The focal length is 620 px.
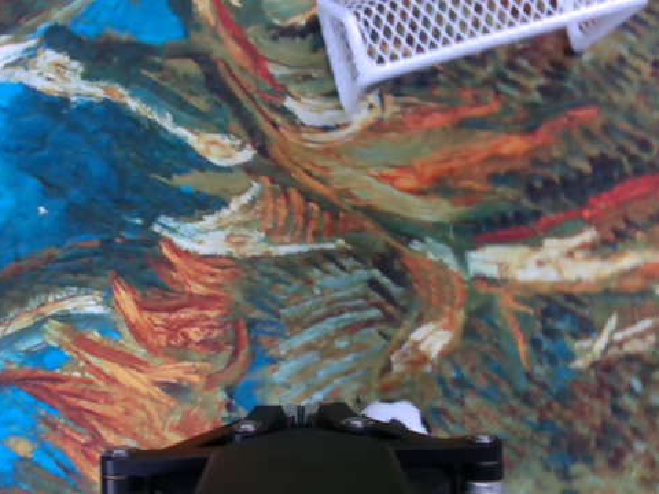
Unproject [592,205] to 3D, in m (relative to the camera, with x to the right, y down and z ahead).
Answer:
(0.124, -0.020, 0.298)

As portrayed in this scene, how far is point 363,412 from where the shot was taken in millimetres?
294

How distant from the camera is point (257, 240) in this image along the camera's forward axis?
0.29 metres

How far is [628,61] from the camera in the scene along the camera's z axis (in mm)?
299

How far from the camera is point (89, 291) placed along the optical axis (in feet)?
0.95

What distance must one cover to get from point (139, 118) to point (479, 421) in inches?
8.46

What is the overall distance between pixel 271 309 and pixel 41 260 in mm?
110

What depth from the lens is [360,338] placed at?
11.57 inches

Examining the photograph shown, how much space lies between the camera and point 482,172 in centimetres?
29.5

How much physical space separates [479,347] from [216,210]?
0.14m

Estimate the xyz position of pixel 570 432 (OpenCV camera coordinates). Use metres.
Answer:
(0.114, 0.088, 0.299)

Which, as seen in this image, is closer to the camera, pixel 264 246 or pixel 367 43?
pixel 367 43

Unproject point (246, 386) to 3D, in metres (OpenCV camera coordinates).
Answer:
(-0.039, 0.066, 0.292)

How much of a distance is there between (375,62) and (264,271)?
111 millimetres

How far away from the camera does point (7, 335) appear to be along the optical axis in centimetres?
28.4

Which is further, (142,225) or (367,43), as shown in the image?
(142,225)

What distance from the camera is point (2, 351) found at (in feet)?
0.93

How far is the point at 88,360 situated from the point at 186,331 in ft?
0.16

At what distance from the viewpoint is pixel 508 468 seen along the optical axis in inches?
11.73

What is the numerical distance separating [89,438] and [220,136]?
0.509 feet
